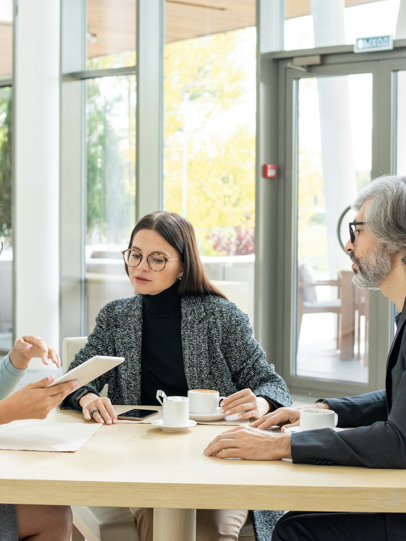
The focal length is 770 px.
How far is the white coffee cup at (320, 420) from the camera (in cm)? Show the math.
Edges: (299, 419), (337, 419)
Physical size across the view ≈ 8.6 cm
Size in the image = 337 - 299 = 38 px
Distance = focal length · physical size / size in the image = 770 · 8.6 / 38 = 174.3 cm
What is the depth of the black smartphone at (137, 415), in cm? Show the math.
Edges: (117, 414), (154, 414)
Physical size across the view ≈ 10.3 cm
Size in the image = 154 - 117 = 37 px
Distance = focal length · physical size / size in the image = 770 · 10.3 / 37 = 214.4 cm
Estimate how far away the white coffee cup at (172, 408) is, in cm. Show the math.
Edges: (157, 390), (184, 425)
Physical size across the view ≈ 11.0 cm
Size in the image = √((184 - 157)² + (425 - 390)²) = 44 px
Distance = focal length · physical size / size in the image = 770 · 11.0 / 44 = 192.5 cm
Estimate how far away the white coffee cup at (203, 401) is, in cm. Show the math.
Edges: (188, 398), (223, 398)
Physical size across the view ≈ 9.3 cm
Size in the image = 223 - 188 = 35 px
Distance = focal length · physical size / size in the image = 770 · 9.3 / 35 = 204.6 cm
